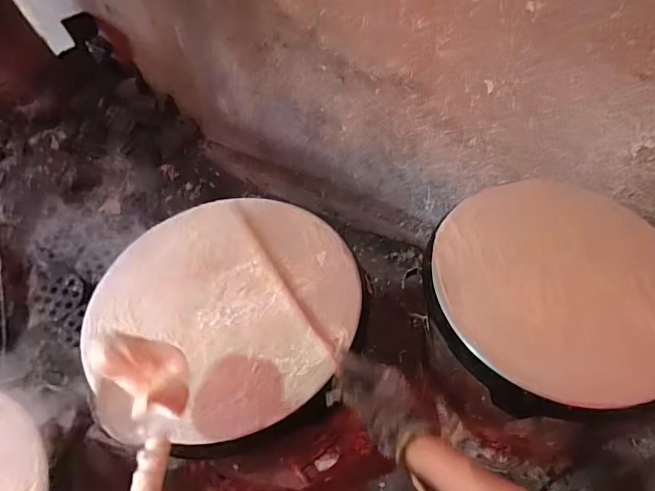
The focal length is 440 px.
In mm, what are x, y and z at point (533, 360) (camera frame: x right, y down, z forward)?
(271, 152, 550)

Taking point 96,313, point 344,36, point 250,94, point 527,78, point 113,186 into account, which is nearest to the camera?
point 96,313

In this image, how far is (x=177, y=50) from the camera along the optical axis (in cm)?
162.8

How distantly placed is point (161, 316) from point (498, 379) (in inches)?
18.12

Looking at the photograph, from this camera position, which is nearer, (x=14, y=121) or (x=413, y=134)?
(x=413, y=134)

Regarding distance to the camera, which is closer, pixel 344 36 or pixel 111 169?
pixel 344 36

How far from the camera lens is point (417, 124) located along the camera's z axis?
128.3 cm

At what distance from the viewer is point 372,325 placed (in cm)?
161.7

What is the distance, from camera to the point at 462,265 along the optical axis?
2.081 feet

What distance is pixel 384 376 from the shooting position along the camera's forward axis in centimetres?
47.7

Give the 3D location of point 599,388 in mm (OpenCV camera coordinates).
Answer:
(346, 182, 523)

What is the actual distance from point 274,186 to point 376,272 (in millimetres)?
578

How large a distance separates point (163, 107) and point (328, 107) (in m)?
0.78

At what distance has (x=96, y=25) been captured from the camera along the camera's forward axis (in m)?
1.74

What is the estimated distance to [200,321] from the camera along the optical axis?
612 mm

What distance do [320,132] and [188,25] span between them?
55.7 cm

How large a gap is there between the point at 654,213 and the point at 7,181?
6.844 feet

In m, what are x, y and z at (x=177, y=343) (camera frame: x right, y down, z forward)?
(-0.194, 0.129, 0.594)

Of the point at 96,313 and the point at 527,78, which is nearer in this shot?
the point at 96,313

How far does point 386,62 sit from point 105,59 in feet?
3.91

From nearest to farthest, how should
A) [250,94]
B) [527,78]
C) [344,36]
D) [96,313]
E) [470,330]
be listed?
[470,330] → [96,313] → [527,78] → [344,36] → [250,94]

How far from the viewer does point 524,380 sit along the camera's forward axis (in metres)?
0.54

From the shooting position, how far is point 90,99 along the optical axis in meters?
1.73
